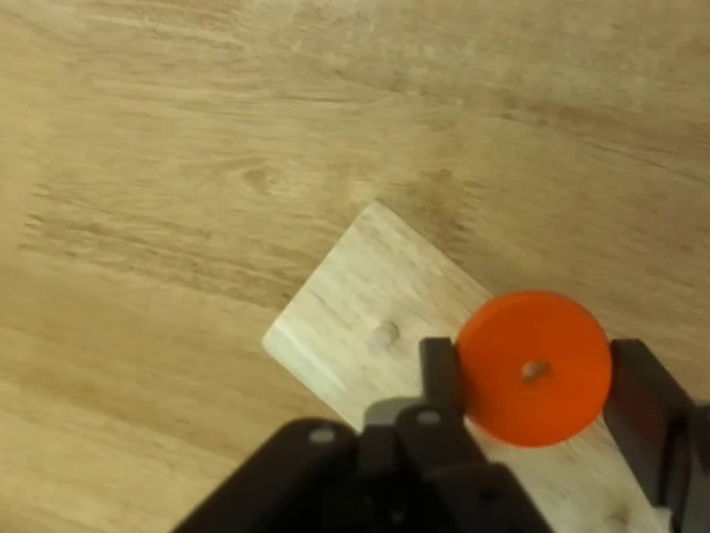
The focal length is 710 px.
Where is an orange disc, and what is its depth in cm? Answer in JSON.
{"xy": [530, 344], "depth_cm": 16.2}
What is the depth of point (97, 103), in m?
0.220
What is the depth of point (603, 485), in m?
0.198
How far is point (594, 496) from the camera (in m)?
0.198
